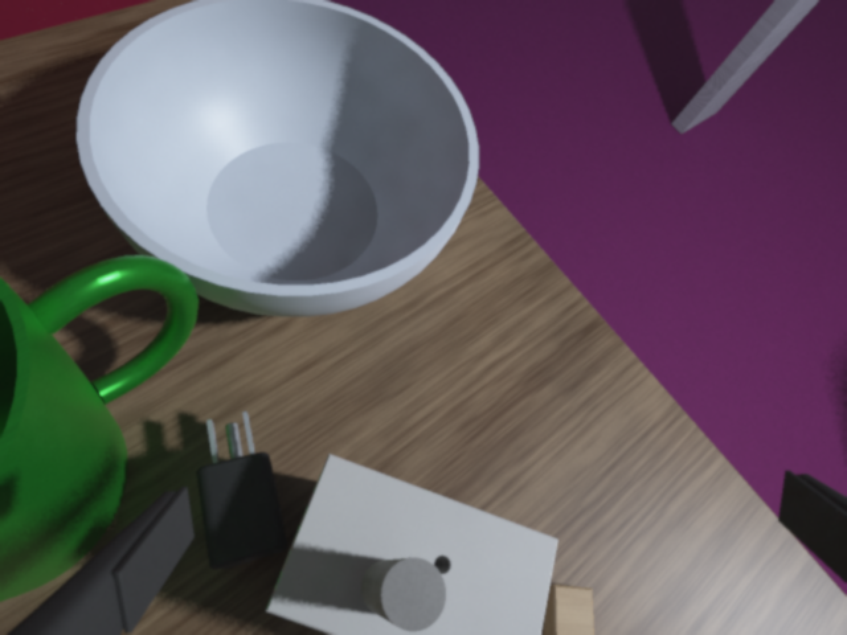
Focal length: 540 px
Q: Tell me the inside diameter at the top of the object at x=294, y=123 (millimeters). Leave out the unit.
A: 147
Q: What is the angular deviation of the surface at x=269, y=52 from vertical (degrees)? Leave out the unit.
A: 22
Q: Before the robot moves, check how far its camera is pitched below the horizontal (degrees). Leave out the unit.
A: 63
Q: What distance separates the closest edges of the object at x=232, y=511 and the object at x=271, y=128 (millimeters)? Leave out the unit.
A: 37
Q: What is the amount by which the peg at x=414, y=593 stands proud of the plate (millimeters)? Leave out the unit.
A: 43
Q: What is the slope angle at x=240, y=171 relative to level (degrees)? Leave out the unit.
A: 0
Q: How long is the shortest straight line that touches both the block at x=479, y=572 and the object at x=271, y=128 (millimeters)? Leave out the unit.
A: 55
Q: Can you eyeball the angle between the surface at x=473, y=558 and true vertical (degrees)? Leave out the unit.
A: 90
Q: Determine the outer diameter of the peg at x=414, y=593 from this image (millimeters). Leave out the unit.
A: 14
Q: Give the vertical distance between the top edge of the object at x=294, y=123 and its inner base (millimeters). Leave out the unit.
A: 57
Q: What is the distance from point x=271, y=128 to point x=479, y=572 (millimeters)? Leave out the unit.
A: 231
